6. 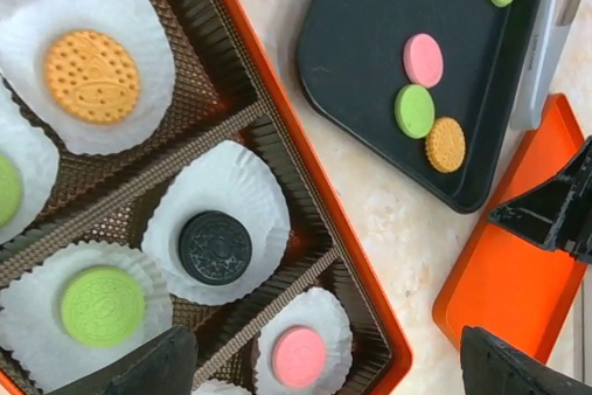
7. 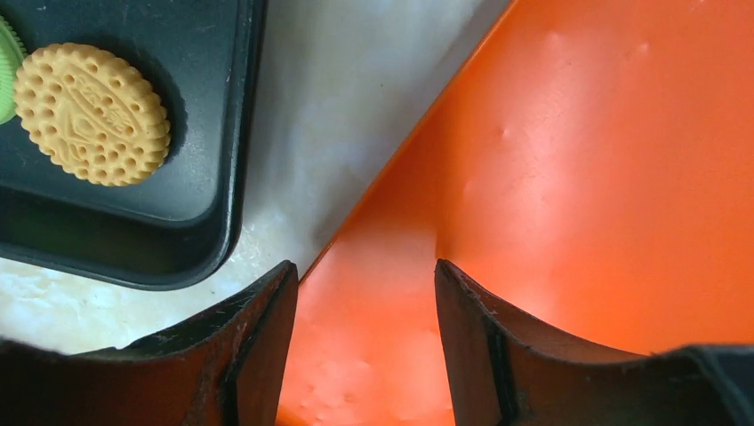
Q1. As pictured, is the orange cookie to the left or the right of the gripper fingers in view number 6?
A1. left

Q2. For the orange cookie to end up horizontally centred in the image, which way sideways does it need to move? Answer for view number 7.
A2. right

